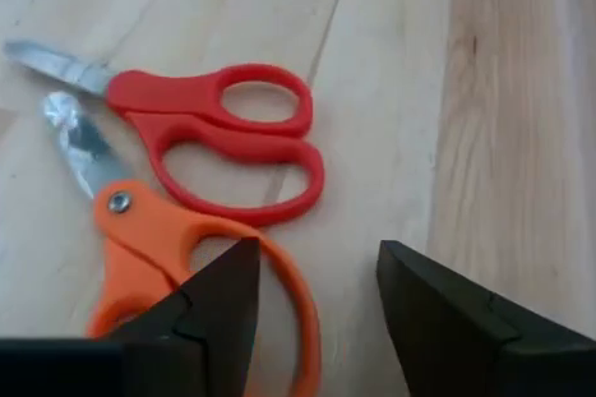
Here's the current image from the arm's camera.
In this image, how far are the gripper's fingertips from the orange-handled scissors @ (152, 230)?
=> 4.8 cm
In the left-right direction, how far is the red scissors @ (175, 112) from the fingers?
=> 4.5 cm left
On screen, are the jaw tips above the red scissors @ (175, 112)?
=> nope
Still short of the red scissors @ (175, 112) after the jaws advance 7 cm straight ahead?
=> nope
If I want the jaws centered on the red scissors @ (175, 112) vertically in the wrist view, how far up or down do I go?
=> 3.1 cm up
